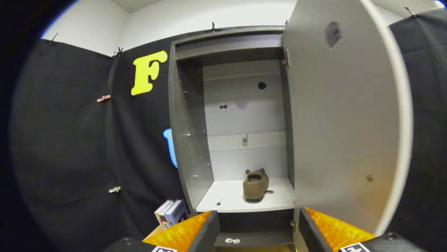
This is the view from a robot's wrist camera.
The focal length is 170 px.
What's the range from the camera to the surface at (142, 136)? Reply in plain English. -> The depth is 103.2 centimetres.
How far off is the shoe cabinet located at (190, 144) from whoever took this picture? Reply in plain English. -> About 60.2 centimetres from the camera.
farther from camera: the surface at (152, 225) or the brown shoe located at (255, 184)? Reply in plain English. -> The surface at (152, 225) sits farther back.
